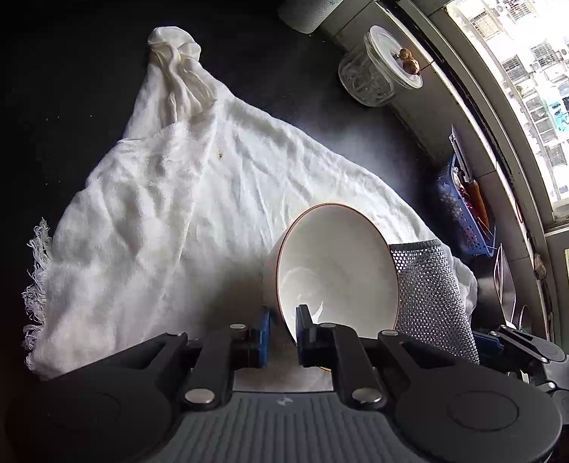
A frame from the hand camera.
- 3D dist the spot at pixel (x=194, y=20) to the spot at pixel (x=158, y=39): 76 millimeters
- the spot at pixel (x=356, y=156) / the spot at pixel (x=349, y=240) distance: 156 millimeters
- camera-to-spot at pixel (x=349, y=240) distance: 198 millimeters
